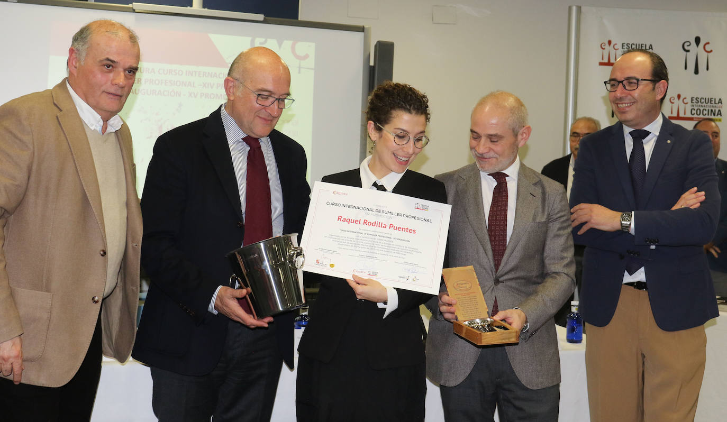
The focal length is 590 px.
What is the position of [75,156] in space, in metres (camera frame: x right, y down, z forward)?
(-1.05, -0.20, 2.16)

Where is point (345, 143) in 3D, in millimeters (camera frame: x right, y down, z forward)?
(-150, -571, 5004)

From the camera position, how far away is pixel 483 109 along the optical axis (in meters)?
2.53

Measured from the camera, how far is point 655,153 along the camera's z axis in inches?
117

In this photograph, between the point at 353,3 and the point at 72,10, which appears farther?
the point at 353,3

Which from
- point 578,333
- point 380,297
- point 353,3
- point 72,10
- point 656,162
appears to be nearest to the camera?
point 380,297

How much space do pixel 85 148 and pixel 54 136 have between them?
0.11m

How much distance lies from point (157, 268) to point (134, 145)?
2696 mm

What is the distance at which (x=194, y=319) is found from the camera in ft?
7.69

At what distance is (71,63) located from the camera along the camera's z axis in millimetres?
2311

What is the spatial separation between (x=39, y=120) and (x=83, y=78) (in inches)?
10.3

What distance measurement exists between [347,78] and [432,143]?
1.82 metres

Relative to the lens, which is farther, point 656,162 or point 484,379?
point 656,162

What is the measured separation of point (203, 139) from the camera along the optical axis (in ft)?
8.07

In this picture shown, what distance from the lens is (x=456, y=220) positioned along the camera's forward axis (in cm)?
253

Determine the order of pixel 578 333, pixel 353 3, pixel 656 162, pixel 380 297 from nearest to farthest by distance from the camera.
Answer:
pixel 380 297, pixel 656 162, pixel 578 333, pixel 353 3

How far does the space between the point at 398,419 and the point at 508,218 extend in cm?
95

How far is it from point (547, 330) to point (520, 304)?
9.6 inches

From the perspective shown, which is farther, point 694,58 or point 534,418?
point 694,58

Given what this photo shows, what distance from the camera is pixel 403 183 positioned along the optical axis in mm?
2383

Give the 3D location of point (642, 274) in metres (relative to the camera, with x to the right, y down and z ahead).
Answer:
(1.39, 0.32, 2.94)

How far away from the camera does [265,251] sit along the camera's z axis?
7.02ft

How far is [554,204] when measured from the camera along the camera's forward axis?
2543 mm
